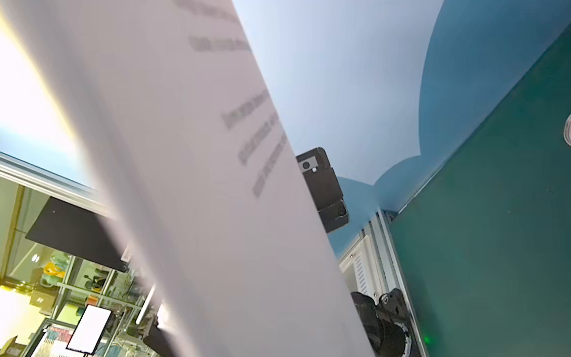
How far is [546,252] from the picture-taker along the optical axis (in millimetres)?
428

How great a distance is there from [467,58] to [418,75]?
0.308 ft

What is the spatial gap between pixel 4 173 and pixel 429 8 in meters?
0.891

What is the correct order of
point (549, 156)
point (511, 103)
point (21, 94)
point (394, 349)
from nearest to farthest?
point (549, 156), point (394, 349), point (511, 103), point (21, 94)

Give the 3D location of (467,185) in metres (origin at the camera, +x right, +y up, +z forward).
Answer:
(0.354, -0.011, 0.617)

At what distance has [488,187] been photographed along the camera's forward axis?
0.566 meters

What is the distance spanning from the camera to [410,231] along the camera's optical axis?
0.715 meters

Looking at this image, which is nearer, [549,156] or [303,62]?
[549,156]

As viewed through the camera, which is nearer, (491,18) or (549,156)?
(549,156)

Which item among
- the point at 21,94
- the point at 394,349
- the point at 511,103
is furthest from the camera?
the point at 21,94

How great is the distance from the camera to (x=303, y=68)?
0.661 m

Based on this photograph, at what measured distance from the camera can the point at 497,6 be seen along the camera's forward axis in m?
0.570

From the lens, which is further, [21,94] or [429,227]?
[21,94]

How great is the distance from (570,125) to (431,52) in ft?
0.926

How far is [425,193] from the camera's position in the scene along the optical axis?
2.372 ft

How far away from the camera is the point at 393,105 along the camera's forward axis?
683mm

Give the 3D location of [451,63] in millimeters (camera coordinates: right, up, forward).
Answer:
(323, 206, 628)

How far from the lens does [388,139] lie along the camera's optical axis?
2.375 feet

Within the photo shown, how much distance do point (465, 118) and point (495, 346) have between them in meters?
0.424

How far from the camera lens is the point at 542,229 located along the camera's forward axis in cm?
44.6

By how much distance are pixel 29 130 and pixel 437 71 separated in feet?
2.682

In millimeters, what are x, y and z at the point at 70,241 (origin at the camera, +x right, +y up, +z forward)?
(-538, -151, 939)

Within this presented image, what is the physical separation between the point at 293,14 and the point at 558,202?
0.509m
